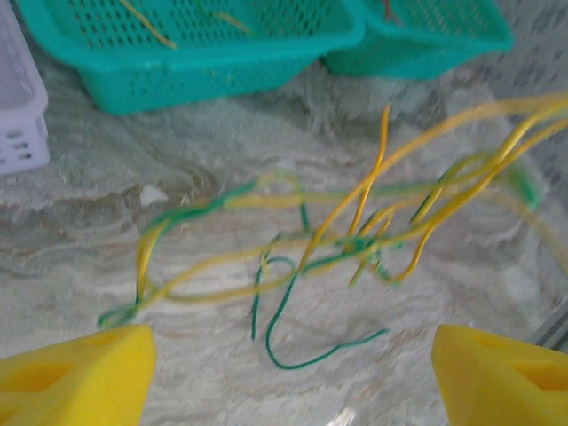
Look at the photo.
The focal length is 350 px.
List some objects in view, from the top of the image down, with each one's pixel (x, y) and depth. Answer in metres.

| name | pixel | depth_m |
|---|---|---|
| yellow wire | [225, 17] | 0.390 |
| teal plastic basket | [420, 39] | 0.352 |
| yellow wire | [163, 40] | 0.339 |
| teal plastic basket | [226, 47] | 0.239 |
| light purple plastic basket | [23, 95] | 0.261 |
| green wire | [516, 177] | 0.525 |
| green wire | [176, 216] | 0.290 |
| green wire | [115, 317] | 0.245 |

